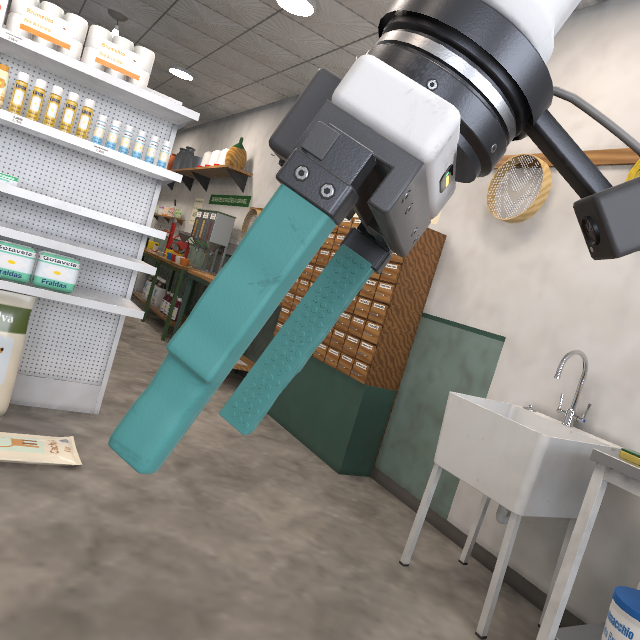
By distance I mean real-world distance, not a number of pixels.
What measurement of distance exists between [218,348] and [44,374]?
3.482 meters

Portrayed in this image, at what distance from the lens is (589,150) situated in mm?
2915

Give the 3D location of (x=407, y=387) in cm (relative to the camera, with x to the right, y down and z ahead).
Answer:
(58.2, 44.9, 370.5)

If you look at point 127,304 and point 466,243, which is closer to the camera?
point 127,304

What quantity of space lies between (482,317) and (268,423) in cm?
192.2

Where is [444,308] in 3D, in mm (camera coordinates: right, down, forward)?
(800, -74, 3579)

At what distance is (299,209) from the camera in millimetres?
162

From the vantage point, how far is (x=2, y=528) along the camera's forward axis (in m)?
2.000

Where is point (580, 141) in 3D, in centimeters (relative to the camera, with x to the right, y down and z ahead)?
(140.1, -96.0, 299.6)

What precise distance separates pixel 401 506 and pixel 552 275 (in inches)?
64.36

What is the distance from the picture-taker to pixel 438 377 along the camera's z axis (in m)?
3.490

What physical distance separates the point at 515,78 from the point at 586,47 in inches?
139.60

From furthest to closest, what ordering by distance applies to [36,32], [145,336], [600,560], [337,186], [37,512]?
[145,336]
[36,32]
[600,560]
[37,512]
[337,186]

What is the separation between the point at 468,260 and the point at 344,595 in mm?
2113

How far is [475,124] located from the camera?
0.184m

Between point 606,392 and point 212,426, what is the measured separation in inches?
97.64

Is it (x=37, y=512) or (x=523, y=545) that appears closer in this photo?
(x=37, y=512)

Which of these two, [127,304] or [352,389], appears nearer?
[127,304]

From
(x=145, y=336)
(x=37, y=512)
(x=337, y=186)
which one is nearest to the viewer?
(x=337, y=186)

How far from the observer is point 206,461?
3.207m

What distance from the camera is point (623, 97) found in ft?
9.314

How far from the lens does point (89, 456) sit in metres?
2.808

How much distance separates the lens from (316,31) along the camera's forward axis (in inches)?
176.50
